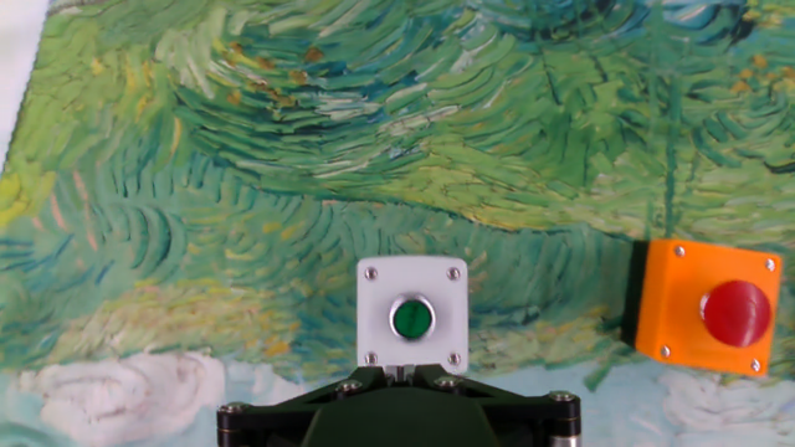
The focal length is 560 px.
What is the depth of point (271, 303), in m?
0.425
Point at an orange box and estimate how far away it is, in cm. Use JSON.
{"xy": [688, 266], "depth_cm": 35.9}
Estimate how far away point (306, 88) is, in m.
0.427
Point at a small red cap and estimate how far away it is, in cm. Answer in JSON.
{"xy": [735, 309], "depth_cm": 33.7}
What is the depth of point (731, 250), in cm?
36.0
